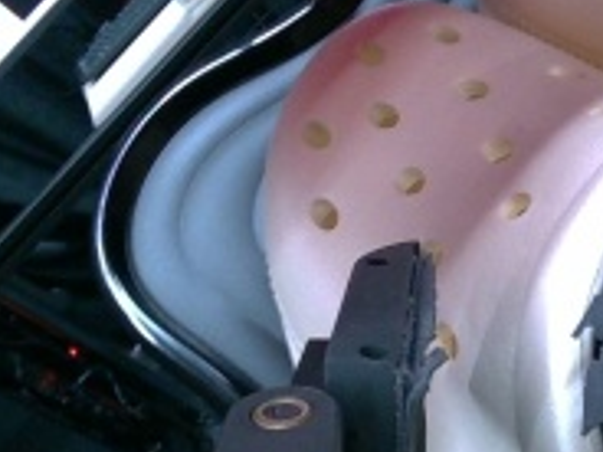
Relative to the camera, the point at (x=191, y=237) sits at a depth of 0.28 metres.
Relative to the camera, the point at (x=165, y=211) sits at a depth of 0.29 metres.
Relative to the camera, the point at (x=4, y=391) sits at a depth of 1.45 metres.
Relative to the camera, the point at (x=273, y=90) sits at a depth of 0.28 metres.
